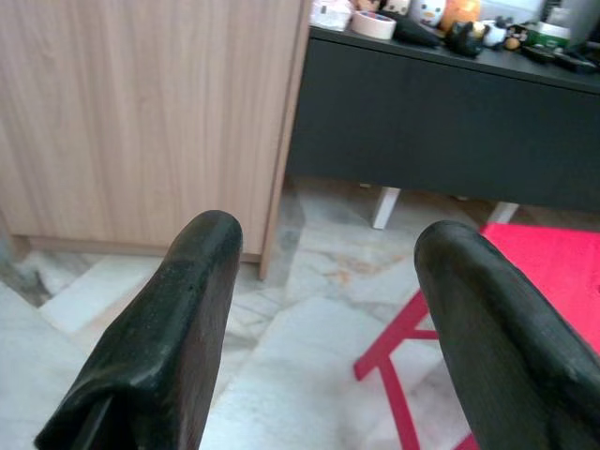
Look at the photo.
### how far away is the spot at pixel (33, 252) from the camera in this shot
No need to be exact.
~91 centimeters

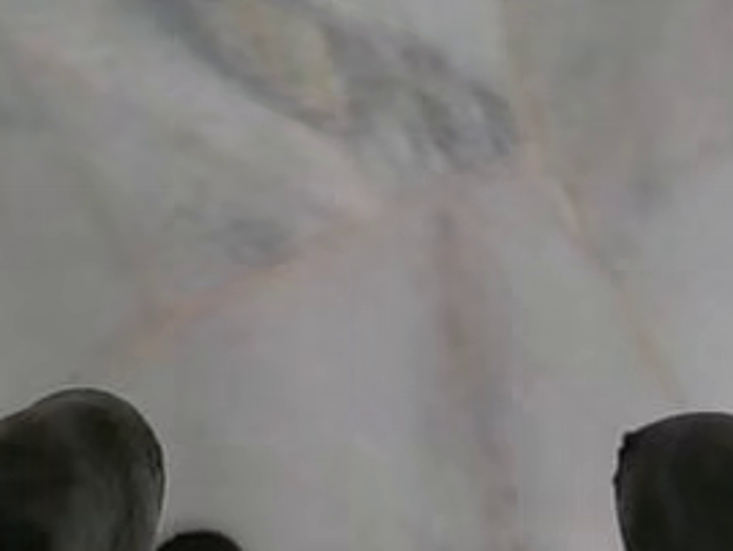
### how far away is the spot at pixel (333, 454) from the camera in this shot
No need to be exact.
~68 centimeters

